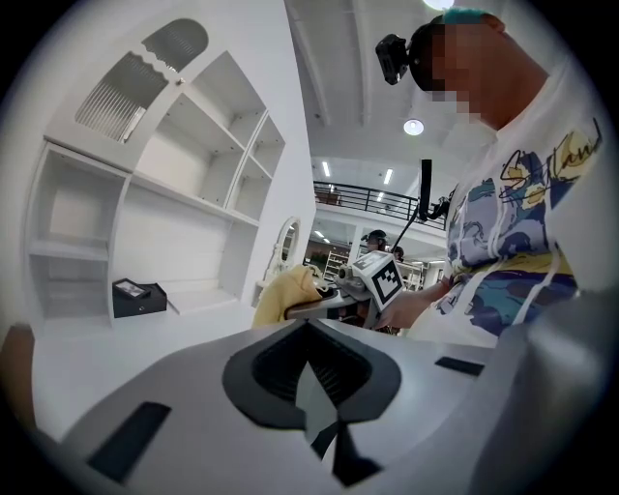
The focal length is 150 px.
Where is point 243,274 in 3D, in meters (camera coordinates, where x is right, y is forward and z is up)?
(-0.423, 0.889, -0.174)

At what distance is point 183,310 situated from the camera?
0.528 metres

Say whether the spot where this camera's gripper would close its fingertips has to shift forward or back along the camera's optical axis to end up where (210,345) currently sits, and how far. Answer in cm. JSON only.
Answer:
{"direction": "back", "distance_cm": 5.2}

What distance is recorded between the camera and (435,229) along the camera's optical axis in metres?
3.355

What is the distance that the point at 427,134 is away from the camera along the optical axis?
2790 mm

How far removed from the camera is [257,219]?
0.881 m

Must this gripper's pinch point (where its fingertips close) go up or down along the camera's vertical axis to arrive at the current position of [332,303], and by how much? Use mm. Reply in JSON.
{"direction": "down", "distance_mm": 27}

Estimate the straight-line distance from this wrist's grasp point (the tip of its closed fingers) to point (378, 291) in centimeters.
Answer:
12.6

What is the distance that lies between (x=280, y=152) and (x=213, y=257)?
0.850 meters

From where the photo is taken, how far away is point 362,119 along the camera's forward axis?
10.690 ft

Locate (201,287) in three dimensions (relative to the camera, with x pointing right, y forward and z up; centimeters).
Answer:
(-68.8, 80.0, -26.1)

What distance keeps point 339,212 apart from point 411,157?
2958 mm

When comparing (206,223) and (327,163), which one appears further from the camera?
(327,163)

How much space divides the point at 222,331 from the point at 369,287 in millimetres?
662

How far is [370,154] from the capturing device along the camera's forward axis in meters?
4.080

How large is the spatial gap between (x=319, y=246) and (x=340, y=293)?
204.89 inches

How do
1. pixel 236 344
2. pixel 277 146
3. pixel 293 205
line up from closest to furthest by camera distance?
pixel 236 344 < pixel 277 146 < pixel 293 205

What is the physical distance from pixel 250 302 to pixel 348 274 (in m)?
1.416

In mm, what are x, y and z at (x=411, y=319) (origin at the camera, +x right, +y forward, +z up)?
(196, 229, -138)

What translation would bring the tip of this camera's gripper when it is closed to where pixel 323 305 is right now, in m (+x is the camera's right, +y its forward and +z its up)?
(0.013, 0.090, -0.029)

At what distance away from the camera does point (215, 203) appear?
24.35 inches

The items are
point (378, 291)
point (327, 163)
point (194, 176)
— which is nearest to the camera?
point (378, 291)

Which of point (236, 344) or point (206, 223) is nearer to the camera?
point (236, 344)

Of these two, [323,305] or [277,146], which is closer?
[323,305]

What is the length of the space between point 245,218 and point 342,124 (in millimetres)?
4736

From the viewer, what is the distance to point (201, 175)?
0.652 m

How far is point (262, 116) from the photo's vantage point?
24.71 inches
